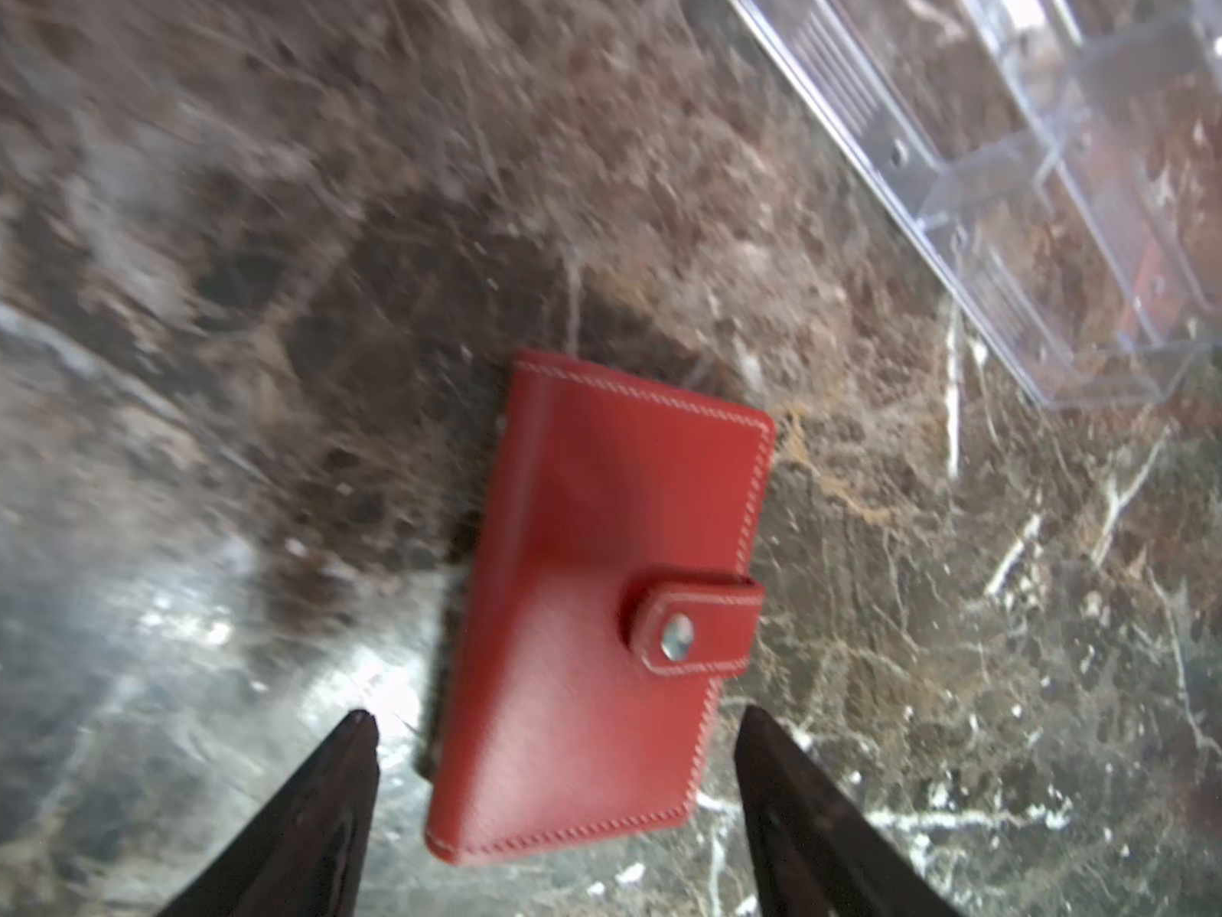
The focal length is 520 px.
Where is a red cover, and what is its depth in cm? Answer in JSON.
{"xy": [630, 465], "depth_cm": 11.3}
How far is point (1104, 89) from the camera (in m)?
0.134
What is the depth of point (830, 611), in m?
0.172
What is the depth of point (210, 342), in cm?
10.0
